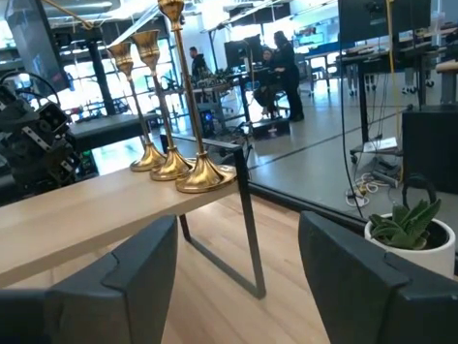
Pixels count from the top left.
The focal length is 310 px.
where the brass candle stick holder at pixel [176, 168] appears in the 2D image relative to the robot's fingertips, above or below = above
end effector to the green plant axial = 0.158 m
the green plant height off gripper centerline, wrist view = 0.101 m down
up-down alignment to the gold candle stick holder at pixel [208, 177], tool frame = 0.059 m down
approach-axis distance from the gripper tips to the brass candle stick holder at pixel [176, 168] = 0.245 m
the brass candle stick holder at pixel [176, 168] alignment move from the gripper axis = 0.051 m left; 0.069 m down
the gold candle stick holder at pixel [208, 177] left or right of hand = left
